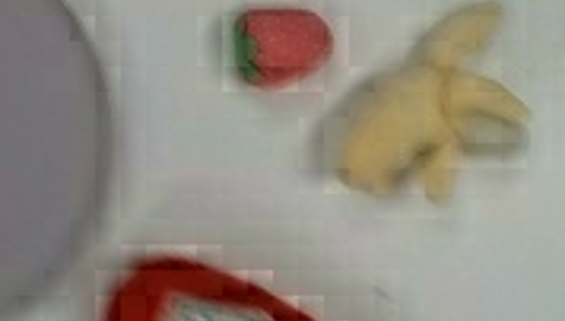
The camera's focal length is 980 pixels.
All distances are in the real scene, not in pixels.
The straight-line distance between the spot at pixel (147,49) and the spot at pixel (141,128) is 4.7 centimetres.
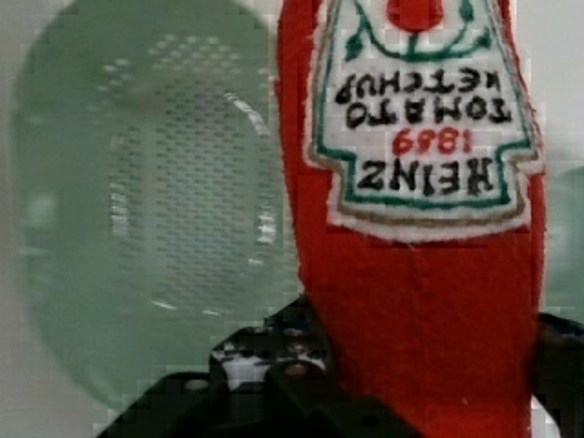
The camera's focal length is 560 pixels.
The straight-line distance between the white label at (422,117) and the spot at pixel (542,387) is 7.5 centimetres.
